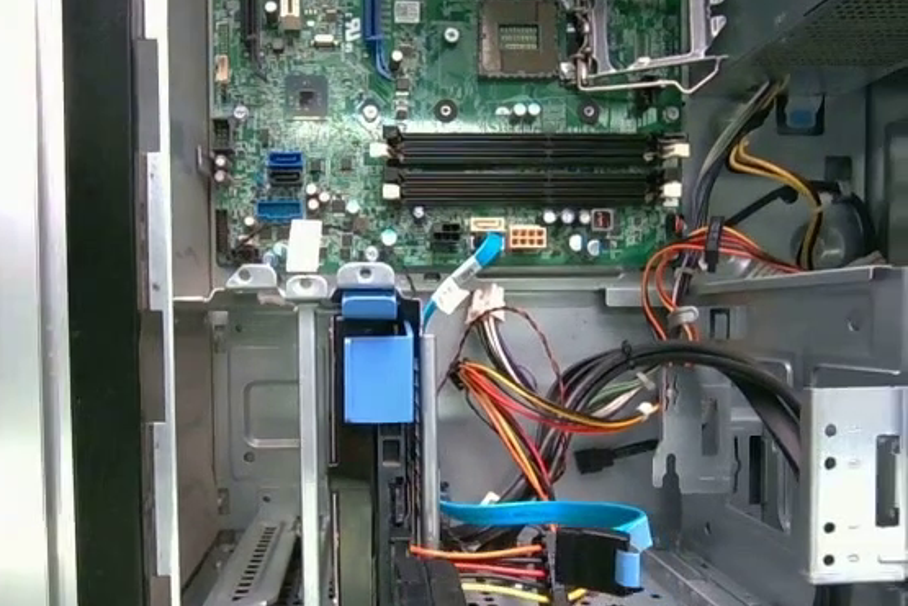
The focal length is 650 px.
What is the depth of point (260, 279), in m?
0.19
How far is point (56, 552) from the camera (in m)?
0.35
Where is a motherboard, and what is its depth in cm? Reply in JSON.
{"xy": [404, 100], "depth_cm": 33.2}
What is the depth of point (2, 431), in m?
0.35
